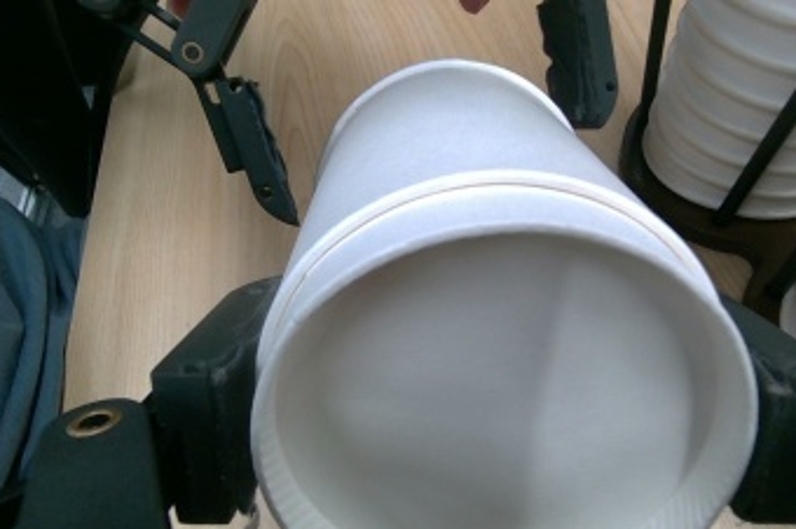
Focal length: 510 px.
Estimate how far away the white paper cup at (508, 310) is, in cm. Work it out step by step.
Real size: about 5.7 cm
Endpoints: (270, 310), (724, 310)
Size in pixels = 724 - 270 = 454 px
Distance from the camera = focal length * real size / size in pixels = 510 * 5.7 / 454 = 6.4 cm
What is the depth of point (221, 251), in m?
0.26
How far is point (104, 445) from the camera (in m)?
0.06
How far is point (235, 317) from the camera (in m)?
0.08
